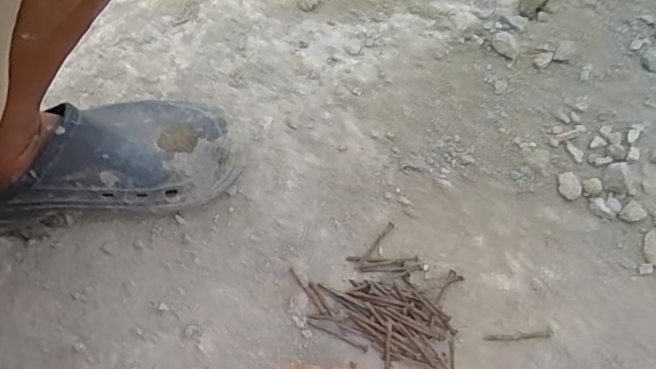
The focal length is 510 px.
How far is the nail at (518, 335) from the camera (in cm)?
38.4
